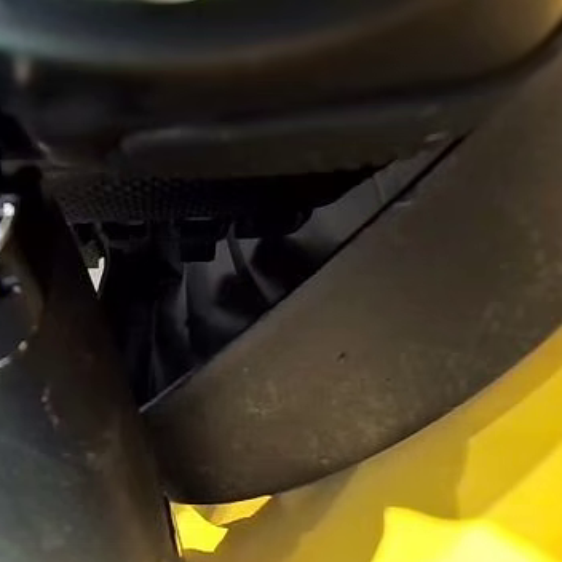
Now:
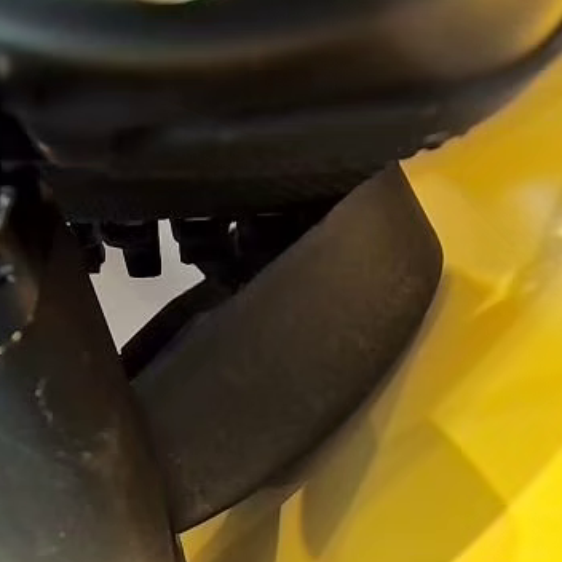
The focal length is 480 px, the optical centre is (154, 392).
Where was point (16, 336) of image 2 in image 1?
on the gripper
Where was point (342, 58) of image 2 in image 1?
on the gripper
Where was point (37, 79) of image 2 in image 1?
on the gripper
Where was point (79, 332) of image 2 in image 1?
on the gripper
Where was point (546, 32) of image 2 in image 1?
on the gripper
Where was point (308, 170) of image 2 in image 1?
on the gripper
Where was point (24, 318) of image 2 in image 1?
on the gripper
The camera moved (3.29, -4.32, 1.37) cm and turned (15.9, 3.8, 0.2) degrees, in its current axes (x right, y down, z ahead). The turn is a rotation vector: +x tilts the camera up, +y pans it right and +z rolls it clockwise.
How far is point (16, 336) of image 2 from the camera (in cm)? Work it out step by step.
In image 1: it moves with the camera, so can't triangulate
Estimated depth ≈ 5.3 cm
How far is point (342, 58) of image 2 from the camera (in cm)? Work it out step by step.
In image 1: it moves with the camera, so can't triangulate
Estimated depth ≈ 4.9 cm
